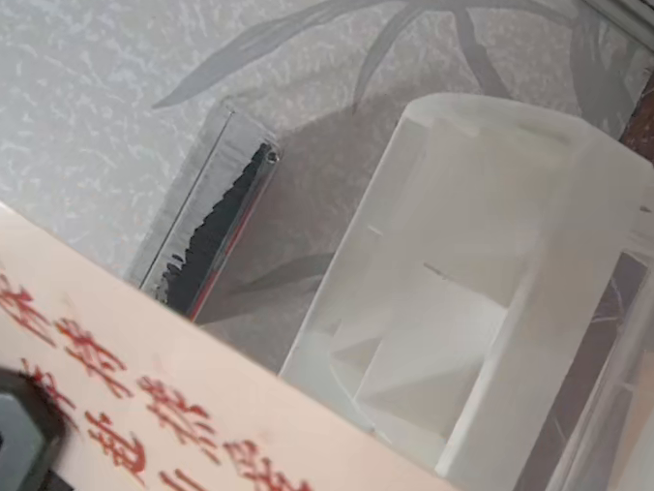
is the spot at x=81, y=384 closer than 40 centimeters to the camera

yes

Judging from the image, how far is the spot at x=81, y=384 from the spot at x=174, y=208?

about 592 millimeters

